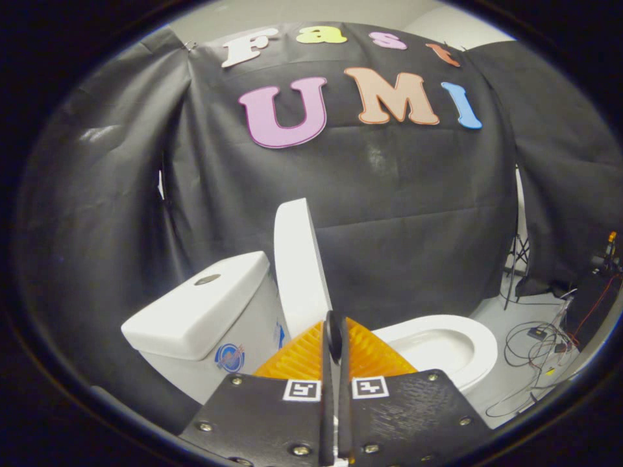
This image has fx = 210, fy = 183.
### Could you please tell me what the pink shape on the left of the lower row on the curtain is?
A letter U

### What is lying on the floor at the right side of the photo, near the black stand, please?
Tangled cables

### Estimate how far from the lens point column 212, row 318 is.
181 millimetres

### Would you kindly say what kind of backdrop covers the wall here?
A black fabric curtain

### Estimate how far from the lens point column 260, row 149 is.
670 millimetres

### I'd like to know how much farther point column 511, row 189 is than point column 300, row 349 from where the camera is.
564 millimetres

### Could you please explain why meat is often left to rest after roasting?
Resting lets the juices settle back through the meat, so it stays moist when carved.

